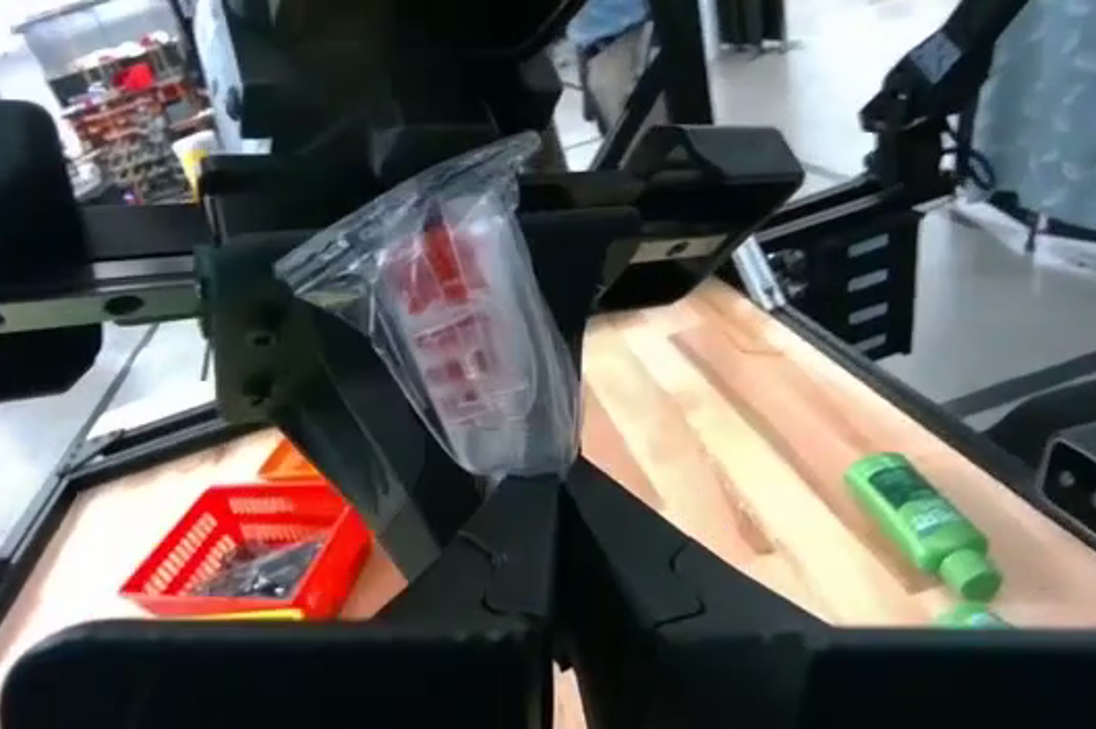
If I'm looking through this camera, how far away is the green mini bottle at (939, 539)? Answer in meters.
That's 0.358 m.

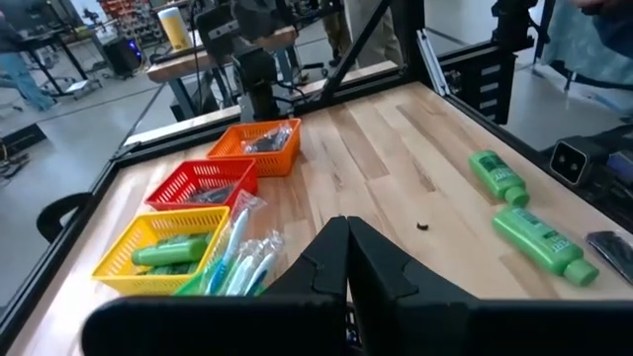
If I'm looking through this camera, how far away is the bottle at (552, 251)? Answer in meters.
That's 0.312 m.

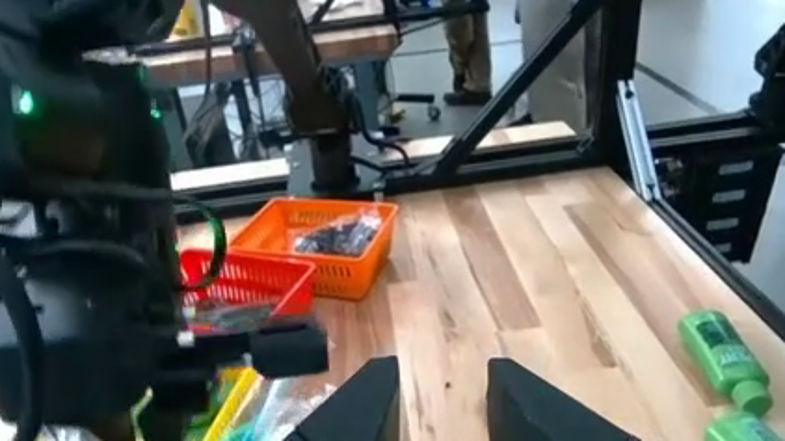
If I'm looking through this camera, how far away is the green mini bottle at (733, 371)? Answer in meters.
That's 0.448 m.

